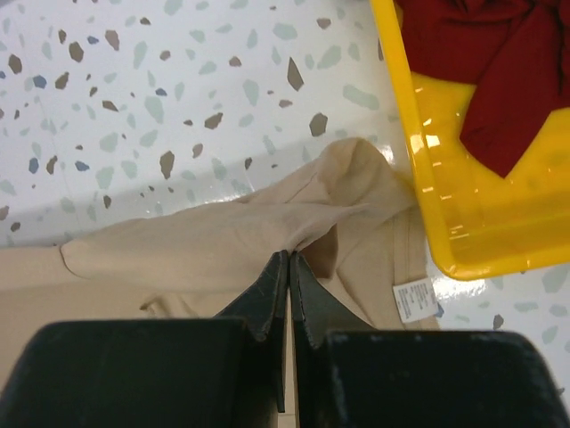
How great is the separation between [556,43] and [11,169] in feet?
1.57

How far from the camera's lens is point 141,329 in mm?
33

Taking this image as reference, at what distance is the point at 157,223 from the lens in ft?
0.99

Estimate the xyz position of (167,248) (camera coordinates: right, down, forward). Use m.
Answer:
(-0.095, 0.022, 0.268)

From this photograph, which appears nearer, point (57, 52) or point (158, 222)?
point (158, 222)

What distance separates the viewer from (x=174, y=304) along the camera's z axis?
0.32 meters

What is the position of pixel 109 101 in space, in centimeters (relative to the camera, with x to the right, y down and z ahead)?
(-16.8, -10.9, 32.0)

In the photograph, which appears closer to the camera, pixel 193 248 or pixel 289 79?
pixel 193 248

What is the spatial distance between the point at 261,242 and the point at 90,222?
207 mm

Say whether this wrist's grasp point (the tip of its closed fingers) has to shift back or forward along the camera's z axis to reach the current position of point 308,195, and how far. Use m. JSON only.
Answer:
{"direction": "forward", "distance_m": 0.108}

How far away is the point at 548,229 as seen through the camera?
238 mm

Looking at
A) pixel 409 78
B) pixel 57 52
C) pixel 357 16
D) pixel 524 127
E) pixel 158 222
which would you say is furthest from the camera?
pixel 57 52

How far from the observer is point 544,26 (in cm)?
22.6

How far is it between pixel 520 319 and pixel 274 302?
26.0 cm

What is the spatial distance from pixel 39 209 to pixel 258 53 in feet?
0.87

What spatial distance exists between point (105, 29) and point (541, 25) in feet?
1.14

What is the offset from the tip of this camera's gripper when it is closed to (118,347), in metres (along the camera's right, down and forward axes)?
(-0.015, -0.006, -0.117)

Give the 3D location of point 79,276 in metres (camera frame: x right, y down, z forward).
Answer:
(-0.194, 0.052, 0.316)

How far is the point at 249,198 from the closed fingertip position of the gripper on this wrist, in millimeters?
156

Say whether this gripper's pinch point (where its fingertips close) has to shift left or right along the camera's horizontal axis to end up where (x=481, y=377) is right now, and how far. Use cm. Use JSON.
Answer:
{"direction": "right", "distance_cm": 1.8}

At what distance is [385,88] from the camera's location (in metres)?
0.27

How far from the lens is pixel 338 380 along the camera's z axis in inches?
1.23

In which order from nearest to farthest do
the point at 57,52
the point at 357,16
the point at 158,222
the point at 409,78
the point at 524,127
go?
1. the point at 409,78
2. the point at 524,127
3. the point at 357,16
4. the point at 158,222
5. the point at 57,52

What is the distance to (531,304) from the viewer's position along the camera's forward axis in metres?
0.27

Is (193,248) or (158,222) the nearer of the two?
(193,248)

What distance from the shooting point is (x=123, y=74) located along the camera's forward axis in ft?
1.03

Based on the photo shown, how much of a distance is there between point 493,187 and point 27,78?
0.43m
